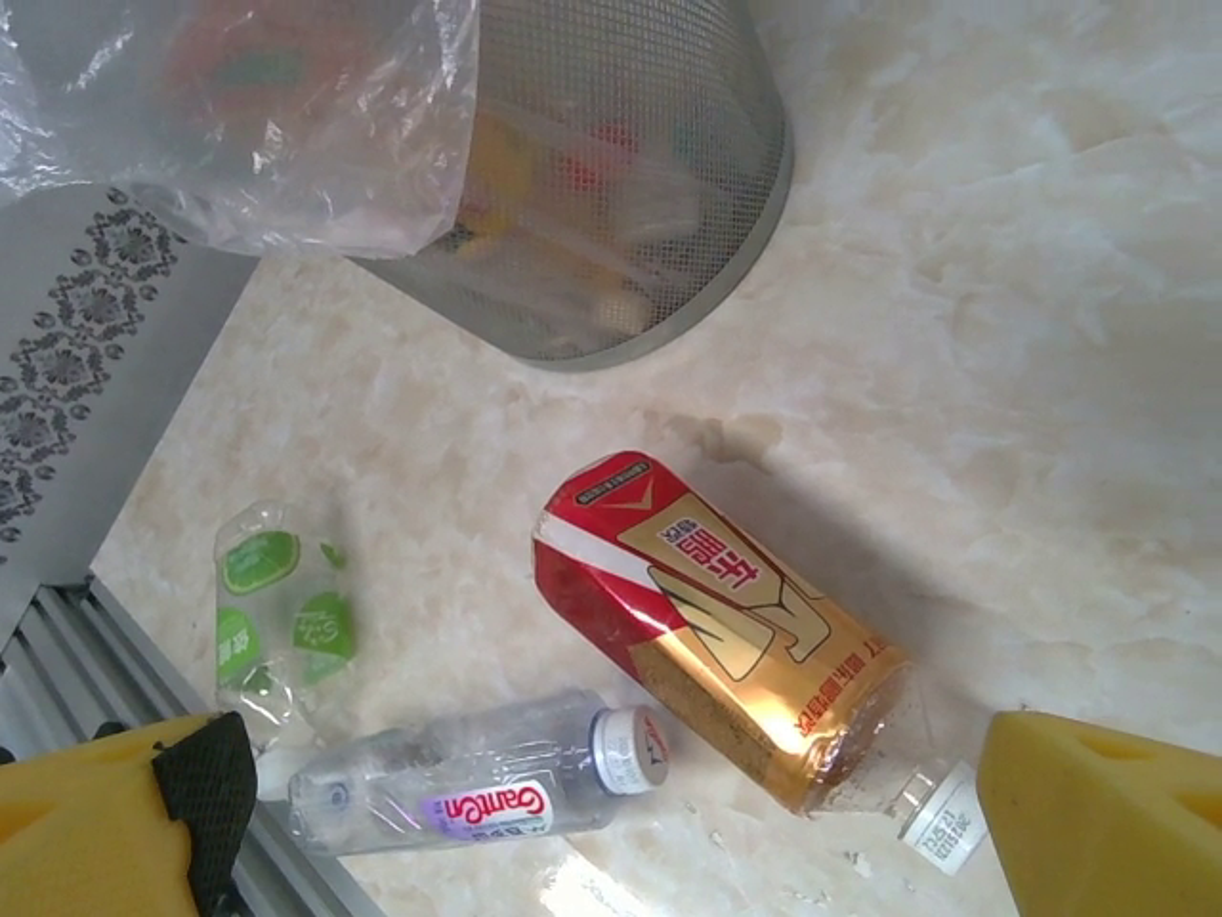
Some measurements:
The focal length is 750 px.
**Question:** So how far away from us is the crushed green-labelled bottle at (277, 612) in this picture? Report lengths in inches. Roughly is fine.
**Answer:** 16 in

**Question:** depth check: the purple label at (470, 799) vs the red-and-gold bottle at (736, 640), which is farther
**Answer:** the purple label

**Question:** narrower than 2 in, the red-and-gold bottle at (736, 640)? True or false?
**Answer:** false

